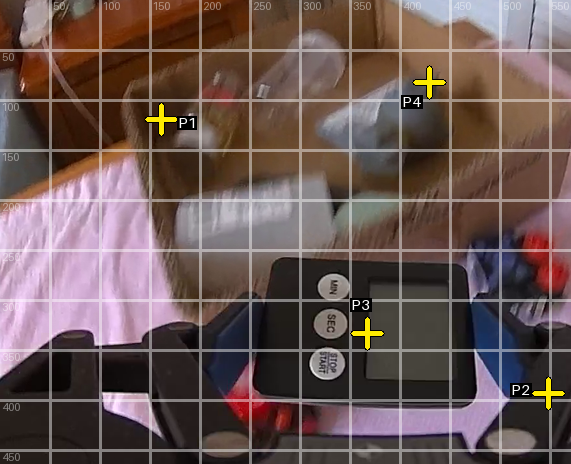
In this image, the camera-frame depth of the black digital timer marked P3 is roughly 138 millimetres.
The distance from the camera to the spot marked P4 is 301 millimetres.
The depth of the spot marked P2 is 68 millimetres.
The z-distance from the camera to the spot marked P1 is 401 millimetres.
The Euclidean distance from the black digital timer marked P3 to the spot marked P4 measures 219 millimetres.
